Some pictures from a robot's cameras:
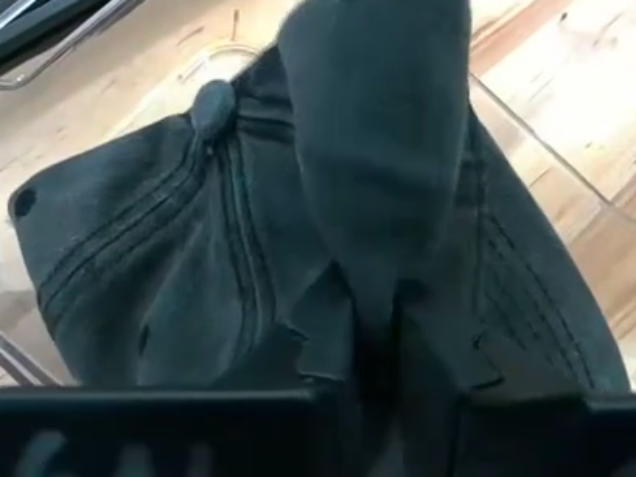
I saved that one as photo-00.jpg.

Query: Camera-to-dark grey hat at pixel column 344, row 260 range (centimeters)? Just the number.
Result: 9.6
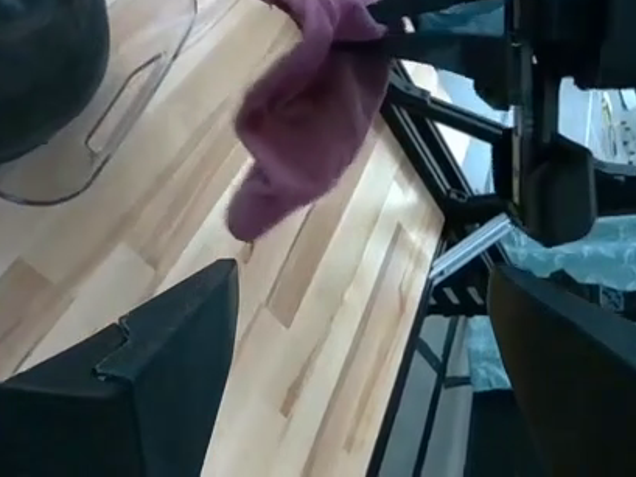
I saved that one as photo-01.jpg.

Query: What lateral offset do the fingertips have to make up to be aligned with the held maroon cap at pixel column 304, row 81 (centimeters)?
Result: left: 2.2
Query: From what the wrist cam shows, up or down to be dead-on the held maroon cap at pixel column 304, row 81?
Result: up
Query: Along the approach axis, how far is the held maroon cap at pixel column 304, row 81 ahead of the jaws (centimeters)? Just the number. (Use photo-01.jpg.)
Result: 12.0
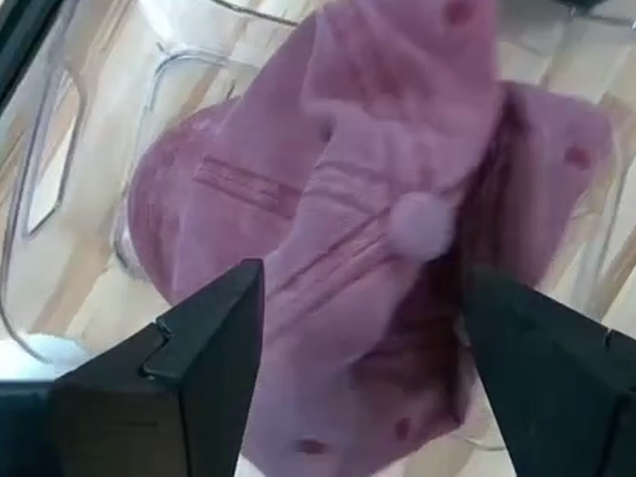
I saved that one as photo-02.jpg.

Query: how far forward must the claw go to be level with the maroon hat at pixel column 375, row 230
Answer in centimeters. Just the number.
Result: 3.2
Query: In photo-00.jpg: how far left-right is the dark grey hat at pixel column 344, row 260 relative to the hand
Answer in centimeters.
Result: left: 0.8
